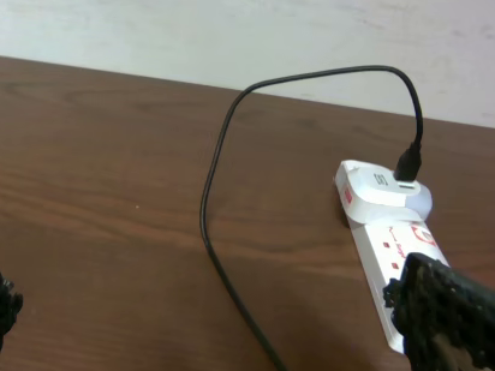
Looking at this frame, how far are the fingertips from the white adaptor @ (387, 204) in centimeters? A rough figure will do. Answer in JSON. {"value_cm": 29}
